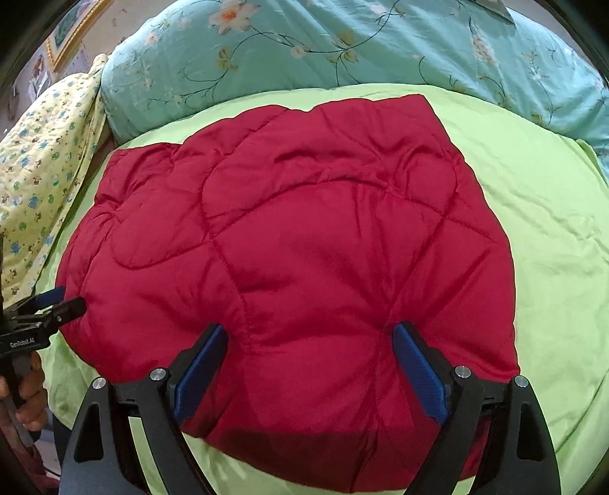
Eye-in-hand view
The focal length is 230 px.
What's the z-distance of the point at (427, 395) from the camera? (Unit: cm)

6.3 centimetres.

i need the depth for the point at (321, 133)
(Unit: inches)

5.9 inches.

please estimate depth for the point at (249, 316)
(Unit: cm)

9.8 centimetres.

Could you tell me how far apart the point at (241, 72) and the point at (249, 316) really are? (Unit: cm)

52.2 centimetres.

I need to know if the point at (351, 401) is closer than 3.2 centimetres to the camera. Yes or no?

No.

